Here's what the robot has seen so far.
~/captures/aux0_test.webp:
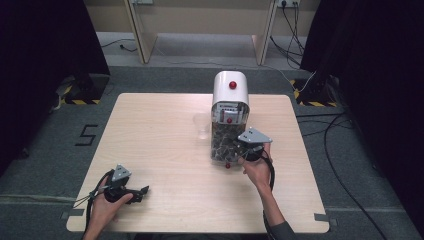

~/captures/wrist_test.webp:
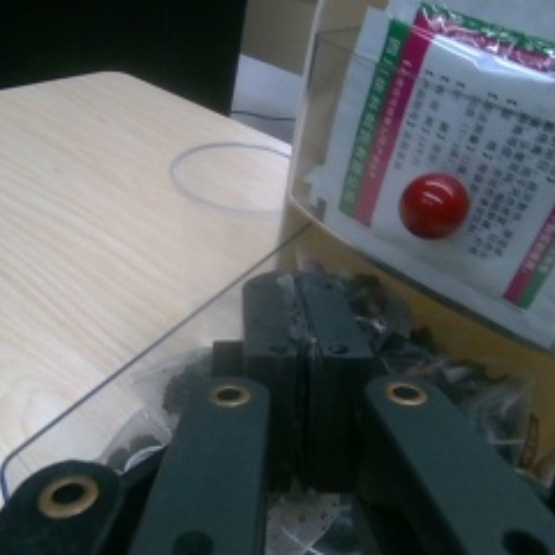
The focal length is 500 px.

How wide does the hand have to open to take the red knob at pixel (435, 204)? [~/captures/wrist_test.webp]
Maybe 1.7 centimeters.
